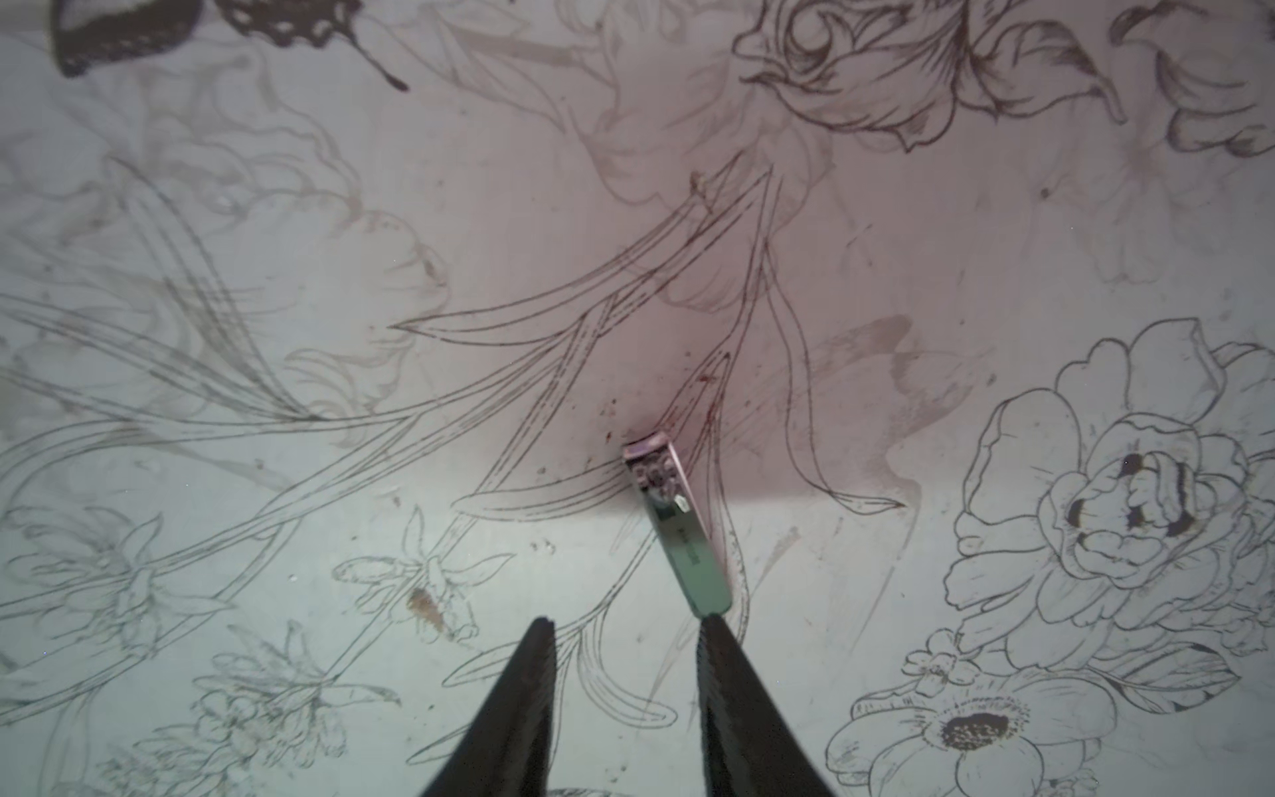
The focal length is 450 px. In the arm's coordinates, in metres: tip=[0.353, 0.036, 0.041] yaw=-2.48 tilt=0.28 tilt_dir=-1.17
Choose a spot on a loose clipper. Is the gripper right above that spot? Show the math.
Loose clipper: pixel (671, 523)
Spot straight below the gripper: (623, 561)
Gap right in the picture: about 0.013 m
Gap up in the picture: about 0.013 m
Picture right, in the arm's axes = (cos(yaw), sin(yaw)) = (cos(-2.48), sin(-2.48)) = (-0.789, -0.614)
Picture up, in the arm's axes = (-sin(yaw), cos(yaw)) = (0.614, -0.789)
Move = gap right * picture right + gap up * picture up = 0.013 * (-0.789, -0.614) + 0.013 * (0.614, -0.789) = (-0.002, -0.018) m
New position = tip + move = (0.353, 0.036) + (-0.002, -0.018) = (0.351, 0.018) m
Length of the move = sqrt((-0.002)^2 + (-0.018)^2) = 0.018 m
Lined up (within 0.02 m)? 0.018 < 0.02, so yes
